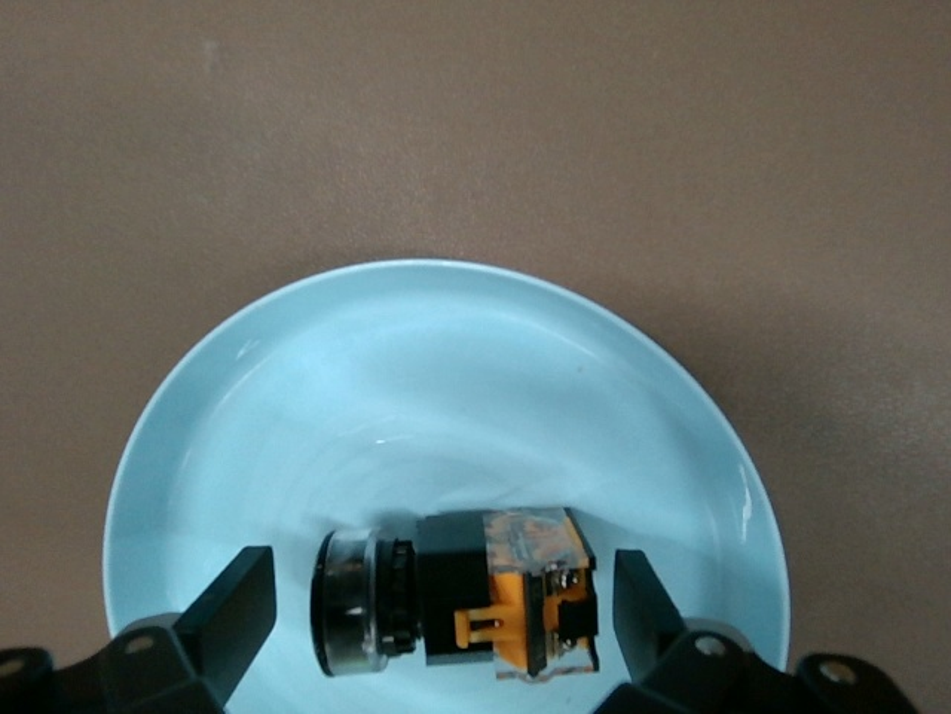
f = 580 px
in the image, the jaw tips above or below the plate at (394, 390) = below
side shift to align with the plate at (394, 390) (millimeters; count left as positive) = 13
